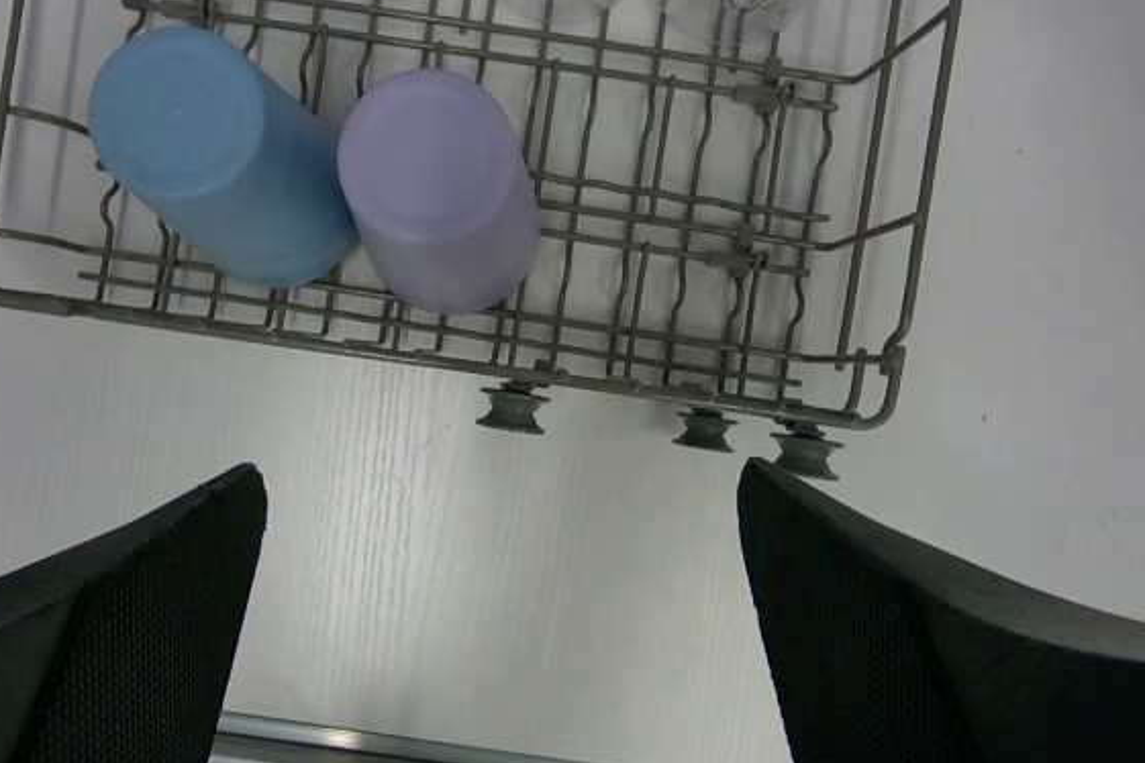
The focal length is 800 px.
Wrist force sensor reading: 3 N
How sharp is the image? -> Slightly soft and grainy.
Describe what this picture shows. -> Two upside-down cups, one blue and one lavender, sit in a grey wire rack on a white surface, with a few clear items at the top edge and black gripper fingers in the foreground.
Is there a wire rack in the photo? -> Yes, there is a wire rack.
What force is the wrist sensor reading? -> 3 N
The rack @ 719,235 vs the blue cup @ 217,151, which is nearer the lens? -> the blue cup
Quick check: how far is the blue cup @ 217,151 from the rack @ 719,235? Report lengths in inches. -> 10 inches
